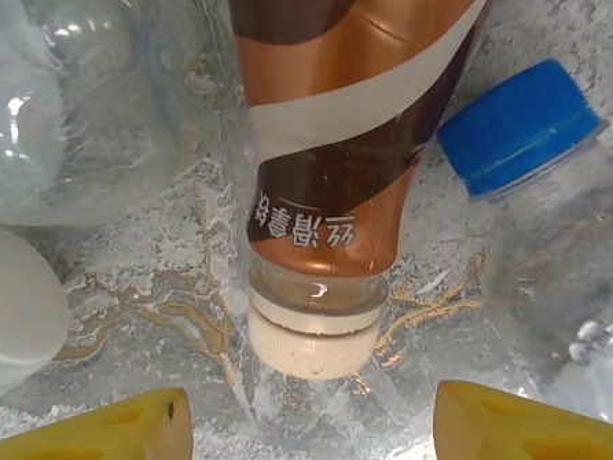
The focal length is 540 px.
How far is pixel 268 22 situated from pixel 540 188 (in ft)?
0.22

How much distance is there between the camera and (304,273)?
0.11m

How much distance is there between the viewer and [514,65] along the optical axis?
5.21 inches

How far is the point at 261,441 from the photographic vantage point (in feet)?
0.53

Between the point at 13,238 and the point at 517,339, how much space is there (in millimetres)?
134

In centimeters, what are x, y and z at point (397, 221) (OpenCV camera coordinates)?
(1.9, -0.2, 11.4)

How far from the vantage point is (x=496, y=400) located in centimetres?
8.3

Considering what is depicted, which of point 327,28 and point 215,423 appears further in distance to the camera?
point 215,423

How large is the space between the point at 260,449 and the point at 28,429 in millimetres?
75

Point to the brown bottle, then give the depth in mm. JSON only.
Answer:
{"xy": [348, 85], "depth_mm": 93}

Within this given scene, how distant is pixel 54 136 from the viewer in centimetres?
9.8

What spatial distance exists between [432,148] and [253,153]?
0.155 feet

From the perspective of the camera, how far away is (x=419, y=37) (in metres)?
0.09

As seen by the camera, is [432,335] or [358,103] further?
[432,335]

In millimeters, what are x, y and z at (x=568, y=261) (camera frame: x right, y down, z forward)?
(60, 7, 123)

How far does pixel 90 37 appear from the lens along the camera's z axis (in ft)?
0.30

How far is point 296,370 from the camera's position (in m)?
0.12

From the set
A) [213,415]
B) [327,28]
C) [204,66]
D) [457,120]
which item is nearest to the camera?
[327,28]
